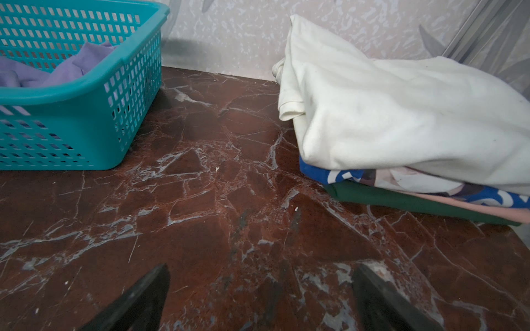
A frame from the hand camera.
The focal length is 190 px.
What advance is still needed to bring the fingertips level with the folded cream-white t-shirt @ (402, 114), in centimetres? Tell me briefly.
Approx. 7.8 centimetres.

The folded cream-white t-shirt @ (402, 114), left of the hand or right of it? Tell me briefly.
It's right for the folded cream-white t-shirt @ (402, 114).

In the picture from the camera on the wrist, what's the up/down difference between the folded cream-white t-shirt @ (402, 114) and the gripper's direction line, in centimetres? Tell me briefly.
Offset is 5.7 centimetres up.

